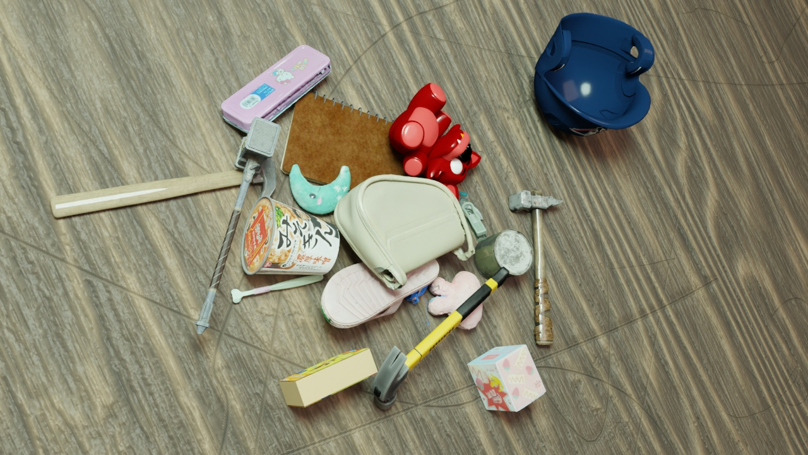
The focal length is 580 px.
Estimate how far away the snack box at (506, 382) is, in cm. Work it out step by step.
Edges: (493, 347), (520, 410)
Real size parallel to the image plane ≈ 12.4 cm
Size in pixels = √((520 - 493)² + (410 - 347)²) = 69 px
Distance from the camera = focal length · real size / size in pixels = 580 · 12.4 / 69 = 104.2 cm
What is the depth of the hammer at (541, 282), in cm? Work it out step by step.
Edges: (546, 196), (538, 345)
Real size parallel to the image plane ≈ 30.6 cm
Size in pixels = √((546 - 538)² + (345 - 196)²) = 149 px
Distance from the camera = focal length · real size / size in pixels = 580 · 30.6 / 149 = 119.1 cm
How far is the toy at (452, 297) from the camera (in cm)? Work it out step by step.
Edges: (461, 271), (461, 329)
Real size parallel to the image plane ≈ 10.7 cm
Size in pixels = 329 - 271 = 58 px
Distance from the camera = focal length · real size / size in pixels = 580 · 10.7 / 58 = 107.0 cm
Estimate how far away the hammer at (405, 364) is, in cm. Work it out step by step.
Edges: (505, 268), (378, 408)
Real size parallel to the image plane ≈ 31.6 cm
Size in pixels = √((505 - 378)² + (408 - 268)²) = 189 px
Distance from the camera = focal length · real size / size in pixels = 580 · 31.6 / 189 = 97.0 cm
